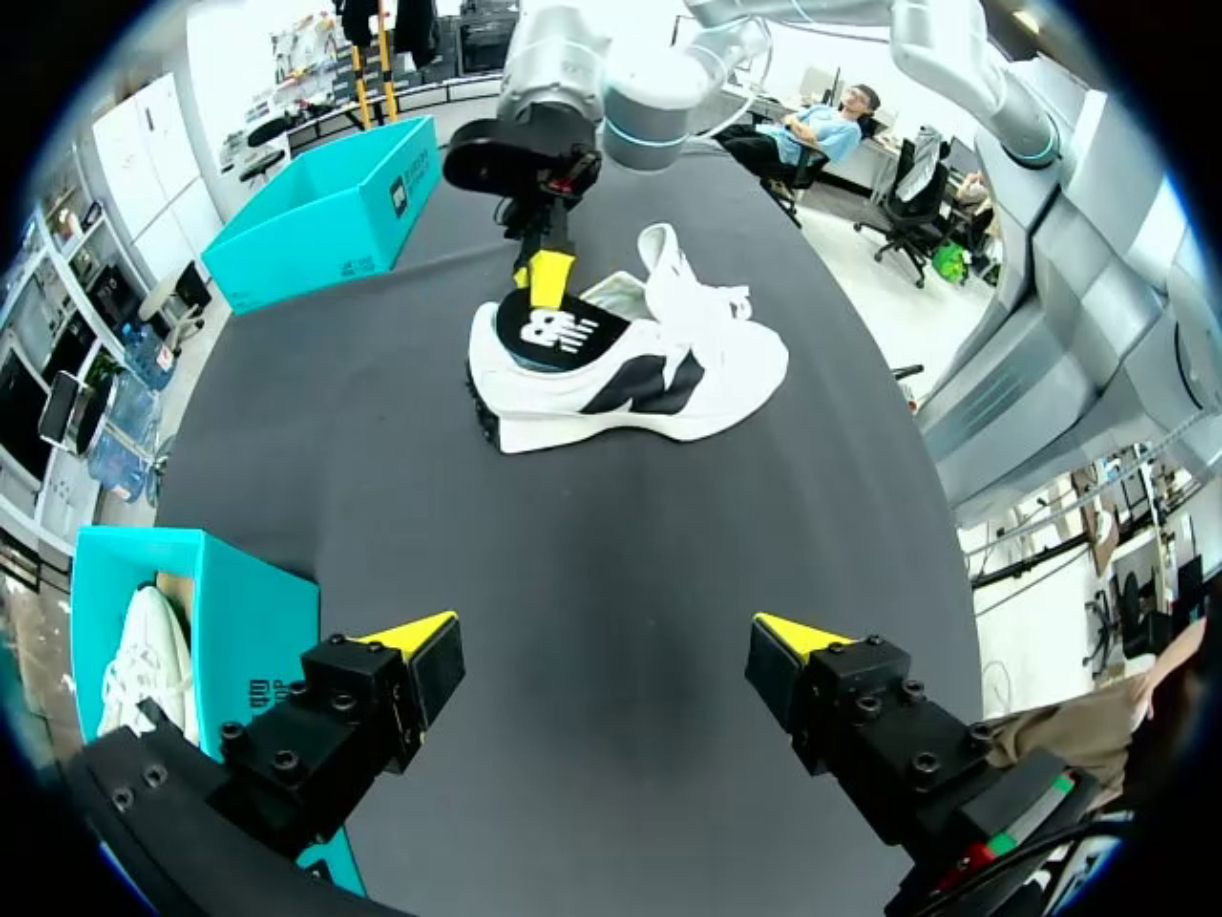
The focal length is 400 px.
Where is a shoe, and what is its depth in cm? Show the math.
Location: (684, 373)
Edge pixels: (604, 281), (644, 429)
Size in pixels = sqrt((644 - 604)**2 + (429 - 281)**2) = 153 px
Physical size ~ 12.7 cm
Depth = focal length * physical size / size in pixels = 400 * 12.7 / 153 = 33.2 cm
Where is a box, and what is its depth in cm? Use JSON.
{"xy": [333, 220], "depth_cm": 33.3}
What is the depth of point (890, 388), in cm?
42.0
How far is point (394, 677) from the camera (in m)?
0.064
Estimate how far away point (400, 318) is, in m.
0.397
